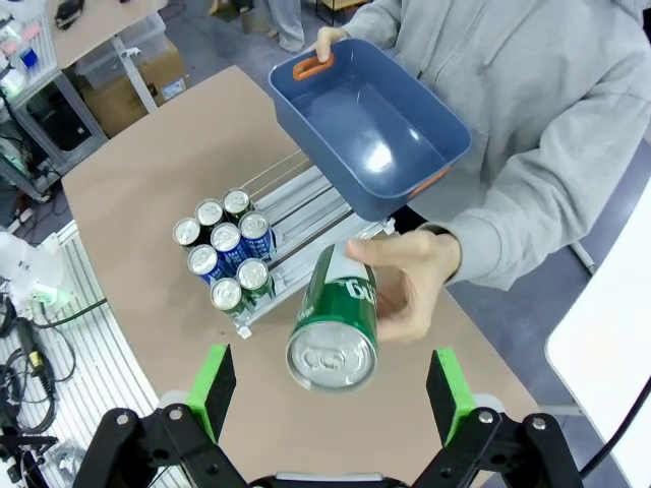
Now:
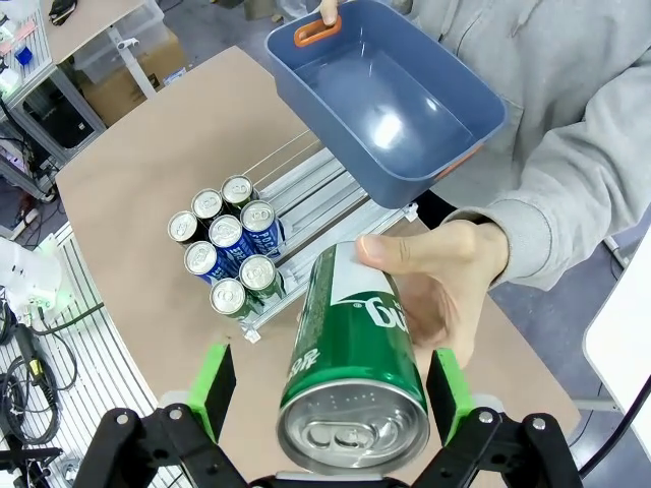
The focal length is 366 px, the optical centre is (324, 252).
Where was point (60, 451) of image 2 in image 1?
[55, 440]
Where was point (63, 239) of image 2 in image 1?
[65, 238]
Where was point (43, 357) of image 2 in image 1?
[42, 350]
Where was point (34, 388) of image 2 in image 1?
[32, 380]
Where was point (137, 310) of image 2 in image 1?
[139, 306]
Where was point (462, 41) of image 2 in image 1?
[437, 77]
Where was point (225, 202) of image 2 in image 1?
[225, 212]
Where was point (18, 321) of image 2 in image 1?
[19, 315]
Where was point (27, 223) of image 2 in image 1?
[22, 222]
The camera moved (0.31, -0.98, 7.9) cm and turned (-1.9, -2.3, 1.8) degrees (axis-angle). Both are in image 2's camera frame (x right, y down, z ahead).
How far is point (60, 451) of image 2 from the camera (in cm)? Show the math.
Same point in image 1: (55, 440)
Lens distortion: too large to triangulate
Estimated depth ≈ 61.9 cm
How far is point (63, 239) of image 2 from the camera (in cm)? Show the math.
Same point in image 1: (65, 238)
Lens distortion: too large to triangulate
Estimated depth ≈ 85.5 cm
